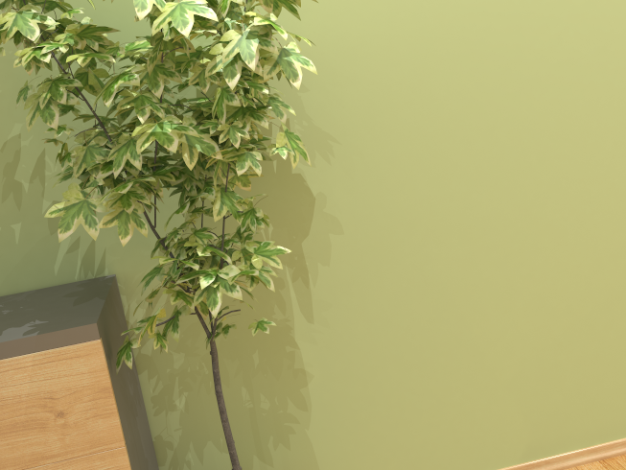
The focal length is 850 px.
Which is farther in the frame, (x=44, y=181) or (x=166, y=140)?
(x=44, y=181)

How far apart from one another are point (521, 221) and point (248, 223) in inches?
39.6

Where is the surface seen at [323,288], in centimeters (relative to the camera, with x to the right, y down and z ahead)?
(3, 16, 266)

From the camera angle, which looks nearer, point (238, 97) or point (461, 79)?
point (238, 97)

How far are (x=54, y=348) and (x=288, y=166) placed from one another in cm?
86

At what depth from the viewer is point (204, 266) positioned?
7.33 ft

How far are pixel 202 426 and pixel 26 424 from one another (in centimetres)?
68

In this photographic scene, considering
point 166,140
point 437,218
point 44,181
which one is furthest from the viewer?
point 437,218

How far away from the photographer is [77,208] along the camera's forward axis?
2082mm

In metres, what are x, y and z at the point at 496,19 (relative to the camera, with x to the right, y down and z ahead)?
(0.56, -0.66, 2.55)

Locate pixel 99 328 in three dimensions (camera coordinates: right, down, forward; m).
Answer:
(-0.52, 0.23, 2.13)

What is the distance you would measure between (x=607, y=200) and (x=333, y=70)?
1.00 meters

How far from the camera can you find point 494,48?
2.57m

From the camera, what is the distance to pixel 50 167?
2482 mm

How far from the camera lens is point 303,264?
2635 mm

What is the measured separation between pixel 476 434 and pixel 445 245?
66 centimetres

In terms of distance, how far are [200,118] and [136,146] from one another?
0.94 ft

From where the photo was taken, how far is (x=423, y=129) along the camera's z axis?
2.59 m

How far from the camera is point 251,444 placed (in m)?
2.74

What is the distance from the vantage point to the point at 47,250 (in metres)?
2.53

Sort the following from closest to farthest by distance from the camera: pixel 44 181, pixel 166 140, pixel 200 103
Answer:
pixel 166 140
pixel 200 103
pixel 44 181

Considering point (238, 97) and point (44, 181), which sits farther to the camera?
point (44, 181)

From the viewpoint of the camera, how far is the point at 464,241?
8.82 ft
